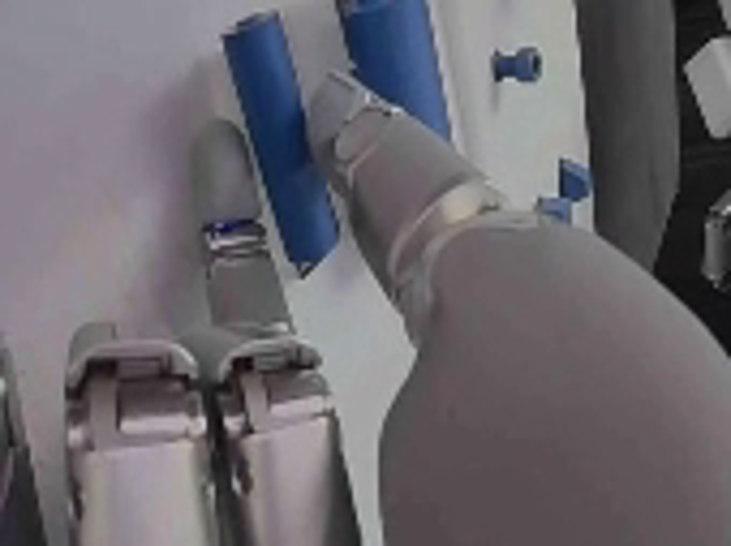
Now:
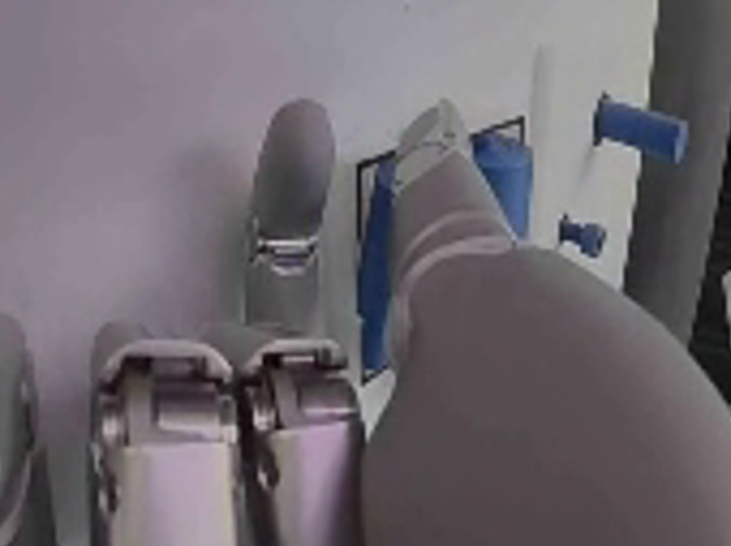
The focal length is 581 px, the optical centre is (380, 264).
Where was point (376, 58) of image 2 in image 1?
out of view
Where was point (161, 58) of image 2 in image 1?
[8, 13]
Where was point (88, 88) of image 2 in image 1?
out of view
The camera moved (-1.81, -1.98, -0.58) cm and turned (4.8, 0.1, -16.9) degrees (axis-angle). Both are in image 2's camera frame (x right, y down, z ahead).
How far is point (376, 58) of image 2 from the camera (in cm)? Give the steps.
Same point in image 1: out of view, so can't triangulate
Estimated depth ≈ 15.4 cm
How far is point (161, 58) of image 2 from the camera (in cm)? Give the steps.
Same point in image 1: (8, 13)
Lens distortion: too large to triangulate
Estimated depth ≈ 11.1 cm
